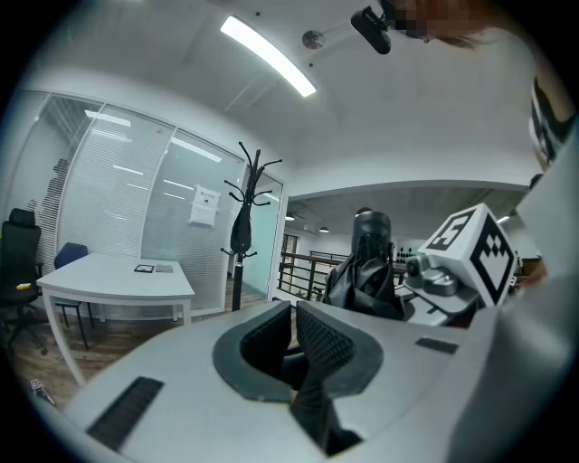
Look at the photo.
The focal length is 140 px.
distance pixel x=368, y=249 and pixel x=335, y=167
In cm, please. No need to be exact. I'd say 246 centimetres.
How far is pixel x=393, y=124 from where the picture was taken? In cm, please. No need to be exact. Approximately 152 centimetres.
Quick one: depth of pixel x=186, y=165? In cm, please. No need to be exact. About 138 centimetres from the camera.
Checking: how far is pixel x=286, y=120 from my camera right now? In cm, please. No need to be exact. It's roughly 227 centimetres from the lens.
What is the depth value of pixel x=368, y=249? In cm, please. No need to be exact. The depth is 12 centimetres.
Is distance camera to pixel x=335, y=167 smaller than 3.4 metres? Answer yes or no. yes
